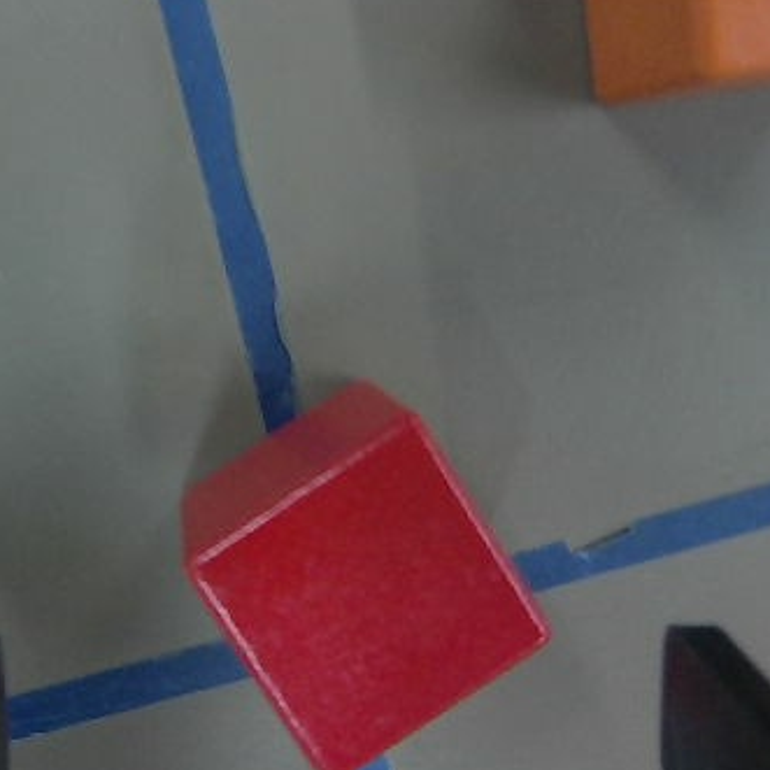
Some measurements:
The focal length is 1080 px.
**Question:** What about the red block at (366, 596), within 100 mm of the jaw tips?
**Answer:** yes

